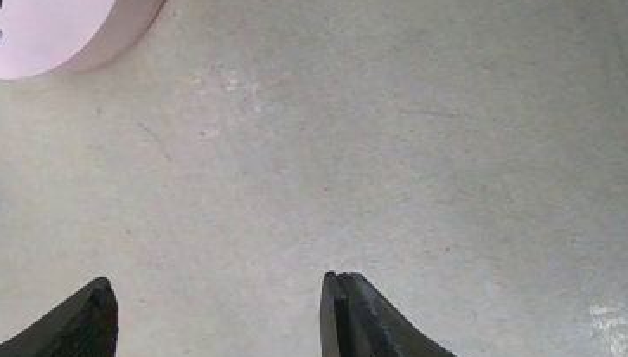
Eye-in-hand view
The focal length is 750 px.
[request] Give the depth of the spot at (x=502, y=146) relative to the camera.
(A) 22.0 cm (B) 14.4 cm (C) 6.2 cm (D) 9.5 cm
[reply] (A) 22.0 cm
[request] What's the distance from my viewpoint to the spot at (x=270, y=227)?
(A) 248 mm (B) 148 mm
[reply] (A) 248 mm
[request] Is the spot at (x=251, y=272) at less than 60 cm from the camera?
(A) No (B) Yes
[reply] (B) Yes
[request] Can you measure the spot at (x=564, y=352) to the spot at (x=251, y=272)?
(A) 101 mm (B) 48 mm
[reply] (A) 101 mm
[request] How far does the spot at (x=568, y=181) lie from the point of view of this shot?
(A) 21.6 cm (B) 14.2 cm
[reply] (A) 21.6 cm
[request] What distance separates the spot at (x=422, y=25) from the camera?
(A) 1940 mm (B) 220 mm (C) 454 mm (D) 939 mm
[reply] (B) 220 mm
